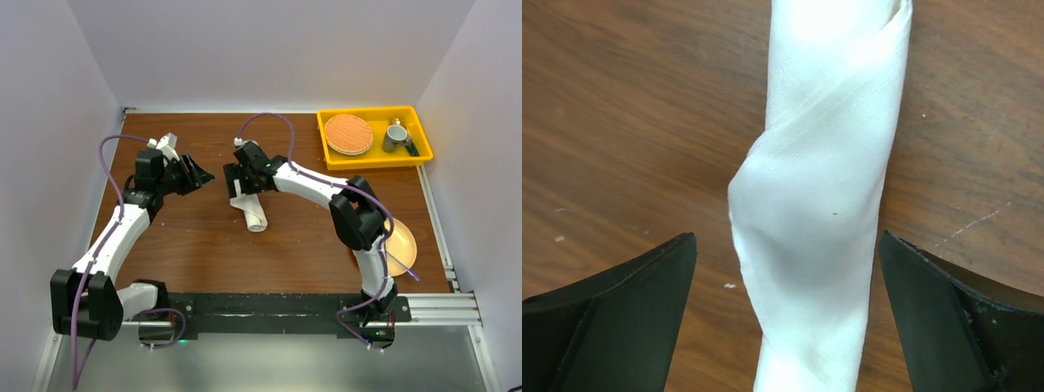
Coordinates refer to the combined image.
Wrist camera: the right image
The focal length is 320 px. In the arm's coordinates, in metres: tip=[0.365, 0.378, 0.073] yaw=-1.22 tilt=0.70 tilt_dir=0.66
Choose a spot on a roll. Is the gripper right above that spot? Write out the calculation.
Roll: pixel (824, 196)
Going straight down, the gripper lands at: (795, 229)
Offset right in the picture ≈ 0.014 m
Offset up in the picture ≈ 0.017 m
Picture right, in the arm's axes = (cos(yaw), sin(yaw)) = (cos(-1.22), sin(-1.22)) = (0.344, -0.939)
Picture up, in the arm's axes = (-sin(yaw), cos(yaw)) = (0.939, 0.344)
Move = offset right × picture right + offset up × picture up = 0.014 × (0.344, -0.939) + 0.017 × (0.939, 0.344) = (0.021, -0.007) m
New position = tip + move = (0.365, 0.378) + (0.021, -0.007) = (0.386, 0.371) m
Length of the move = √(0.021² + (-0.007)²) = 0.022 m
Lined up (within 0.02 m)? 0.022 ≥ 0.02, so no
